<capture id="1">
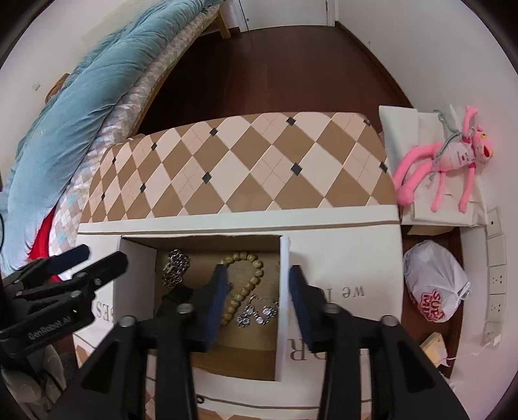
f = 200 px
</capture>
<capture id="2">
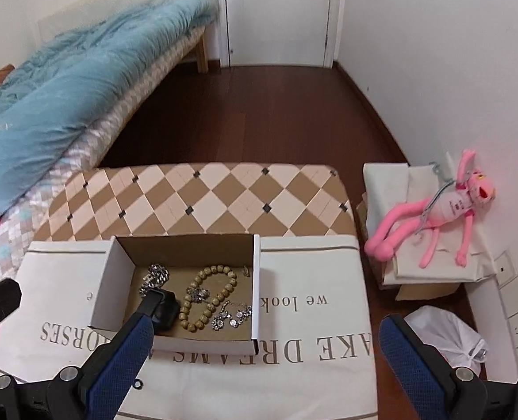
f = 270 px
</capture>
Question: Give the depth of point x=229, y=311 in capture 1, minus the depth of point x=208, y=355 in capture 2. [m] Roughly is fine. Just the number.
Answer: -0.07

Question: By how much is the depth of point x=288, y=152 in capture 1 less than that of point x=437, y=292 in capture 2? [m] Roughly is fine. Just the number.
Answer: 0.40

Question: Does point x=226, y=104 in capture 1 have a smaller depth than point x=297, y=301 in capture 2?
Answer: No.

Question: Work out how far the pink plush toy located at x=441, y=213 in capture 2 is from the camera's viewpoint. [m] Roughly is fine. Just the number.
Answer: 0.66

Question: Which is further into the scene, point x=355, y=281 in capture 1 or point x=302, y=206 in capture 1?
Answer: point x=302, y=206 in capture 1

